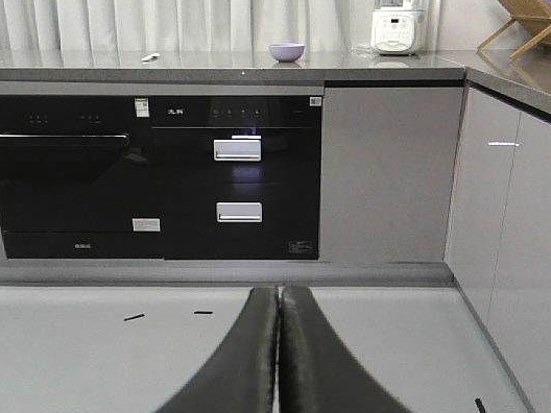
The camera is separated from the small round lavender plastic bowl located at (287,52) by 1.79 meters.
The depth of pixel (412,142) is 1.75 meters.
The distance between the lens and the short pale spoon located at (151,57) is 1.97 meters.
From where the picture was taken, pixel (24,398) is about 1.43 meters away.
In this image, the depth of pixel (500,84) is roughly 1.38 meters.
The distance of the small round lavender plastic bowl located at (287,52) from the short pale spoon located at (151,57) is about 0.54 meters.
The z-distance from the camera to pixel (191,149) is 1.79 meters.
